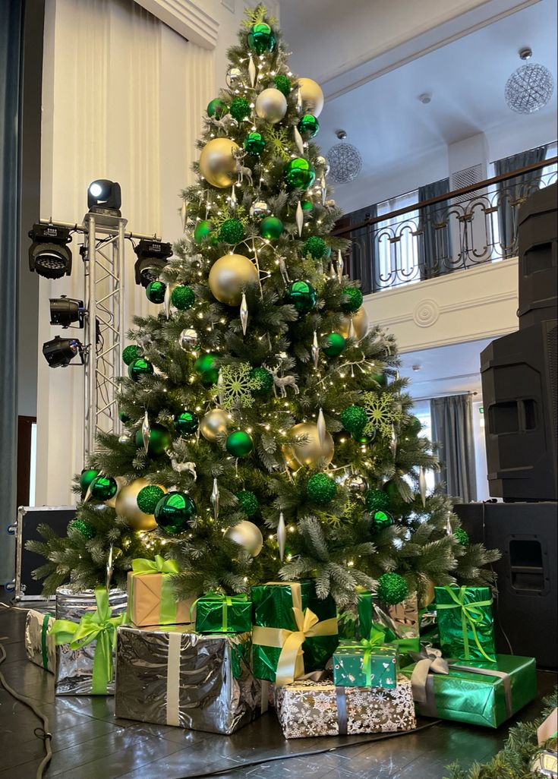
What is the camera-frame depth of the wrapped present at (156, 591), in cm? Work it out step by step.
Opposite edges: (159, 555), (159, 626)
Actual span parallel to the image plane ≈ 20.3 cm
Span in the image = 626 - 555 = 71 px
Focal length ≈ 660 px
Distance from the camera = focal length × actual span / span in the image = 660 × 20.3 / 71 = 188.7 cm
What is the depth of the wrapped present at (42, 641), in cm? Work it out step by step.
Opposite edges: (29, 609), (53, 673)
Actual span parallel to the image plane ≈ 24.6 cm
Span in the image = √((53 - 29)² + (673 - 609)²) = 68 px
Distance from the camera = focal length × actual span / span in the image = 660 × 24.6 / 68 = 238.8 cm
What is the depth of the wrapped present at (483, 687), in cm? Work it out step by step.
Opposite edges: (414, 701), (534, 700)
Actual span parallel to the image plane ≈ 31.0 cm
Span in the image = √((534 - 414)² + (701 - 700)²) = 120 px
Distance from the camera = focal length × actual span / span in the image = 660 × 31.0 / 120 = 170.5 cm
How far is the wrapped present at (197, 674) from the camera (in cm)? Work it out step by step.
Opposite edges: (115, 687), (261, 688)
Actual span parallel to the image plane ≈ 38.3 cm
Span in the image = √((261 - 115)² + (688 - 687)²) = 146 px
Distance from the camera = focal length × actual span / span in the image = 660 × 38.3 / 146 = 173.1 cm
